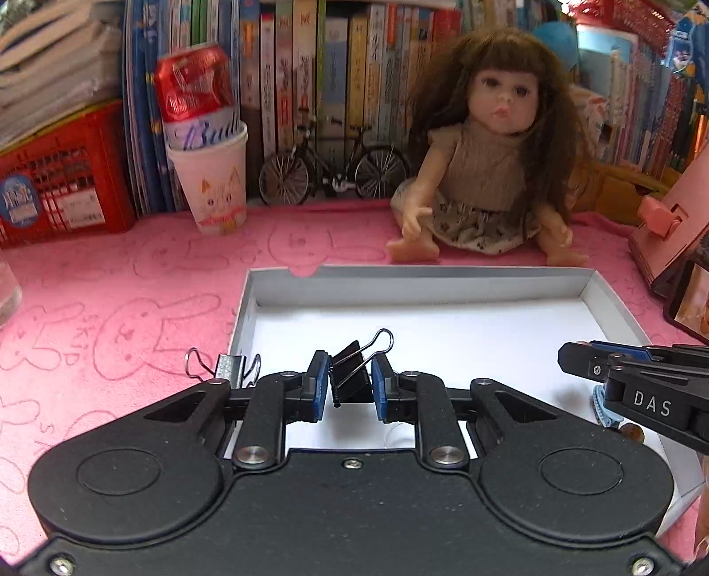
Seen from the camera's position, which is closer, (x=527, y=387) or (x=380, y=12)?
(x=527, y=387)

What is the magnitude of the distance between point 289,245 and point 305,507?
10.68 inches

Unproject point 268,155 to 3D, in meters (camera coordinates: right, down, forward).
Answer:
(-0.094, -0.138, 0.342)

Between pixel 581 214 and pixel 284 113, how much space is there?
421 mm

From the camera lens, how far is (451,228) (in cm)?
32.3

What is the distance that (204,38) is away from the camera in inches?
9.51

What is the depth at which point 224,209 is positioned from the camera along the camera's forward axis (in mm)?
291

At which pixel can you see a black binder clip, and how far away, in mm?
[354,372], 155 mm

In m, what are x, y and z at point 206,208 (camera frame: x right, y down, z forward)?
(-0.136, -0.066, 0.283)

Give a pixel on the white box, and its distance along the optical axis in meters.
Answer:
[425,284], 0.236 meters

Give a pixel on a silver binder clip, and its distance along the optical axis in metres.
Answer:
[228,368], 0.153 metres

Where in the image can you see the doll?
(487,146)

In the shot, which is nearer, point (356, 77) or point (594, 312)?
point (594, 312)

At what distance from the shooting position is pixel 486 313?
242 millimetres

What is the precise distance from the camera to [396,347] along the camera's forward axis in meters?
0.21

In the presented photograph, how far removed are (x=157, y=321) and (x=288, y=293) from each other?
105mm

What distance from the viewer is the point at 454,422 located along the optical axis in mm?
72

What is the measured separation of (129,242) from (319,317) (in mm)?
233

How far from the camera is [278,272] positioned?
0.22 metres

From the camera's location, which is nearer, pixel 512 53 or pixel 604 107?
pixel 512 53

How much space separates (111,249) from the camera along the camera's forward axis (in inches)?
11.14
